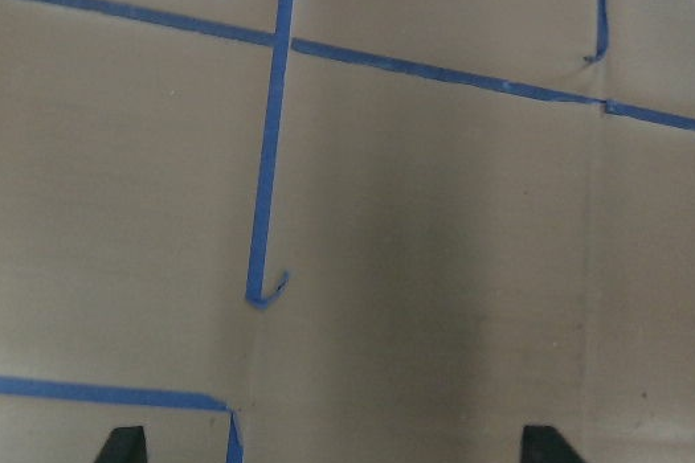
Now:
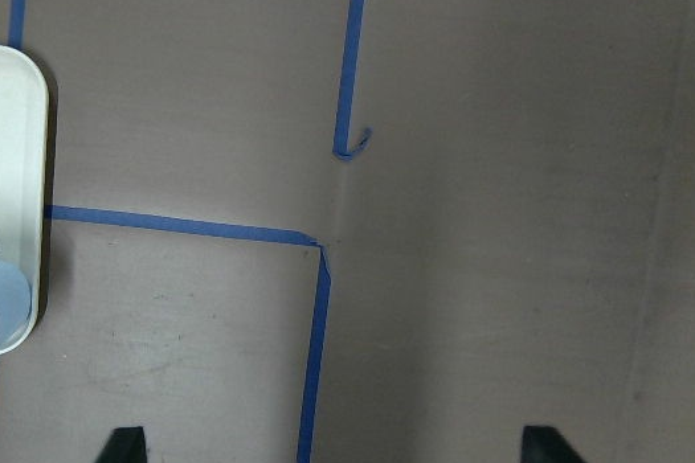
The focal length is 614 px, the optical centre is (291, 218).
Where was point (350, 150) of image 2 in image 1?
[265, 296]
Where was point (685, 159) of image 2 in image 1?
[605, 306]
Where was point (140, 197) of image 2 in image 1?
[2, 354]
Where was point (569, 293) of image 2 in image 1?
[508, 456]
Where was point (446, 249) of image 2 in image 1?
[374, 410]
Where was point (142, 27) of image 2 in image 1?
[21, 148]
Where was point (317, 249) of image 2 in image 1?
[226, 415]
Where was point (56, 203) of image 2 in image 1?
out of view
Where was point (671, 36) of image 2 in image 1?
[579, 183]
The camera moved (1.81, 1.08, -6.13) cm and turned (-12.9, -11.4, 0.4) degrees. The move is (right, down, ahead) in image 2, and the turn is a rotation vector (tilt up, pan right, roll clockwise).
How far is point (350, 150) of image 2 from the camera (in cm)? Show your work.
Match in image 1: (265, 296)
Lens distortion: small
Without the rotation = (265, 296) rotated by (12.9, 11.4, -0.4) degrees = (388, 157)
Disparity in x = 388 - 350 = 38 px
Pixels from centre = 388 - 291 = 97 px
Depth = (focal length * move right - pixels from centre * move ahead) / disparity = (614 * 1.81 - 97 * (-6.13)) / 38 = (1111.34 - (-594.61)) / 38 = 1705.95 / 38 = 44.9 cm
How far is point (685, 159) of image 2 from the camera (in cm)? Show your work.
Match in image 1: (605, 306)
Lens distortion: small
Without the rotation = (605, 306) rotated by (12.9, 11.4, -0.4) degrees = (776, 166)
Disparity in x = 776 - 685 = 91 px
Pixels from centre = 776 - 291 = 485 px
Depth = (focal length * move right - pixels from centre * move ahead) / disparity = (614 * 1.81 - 485 * (-6.13)) / 91 = (1111.34 - (-2973.05)) / 91 = 4084.39 / 91 = 44.9 cm
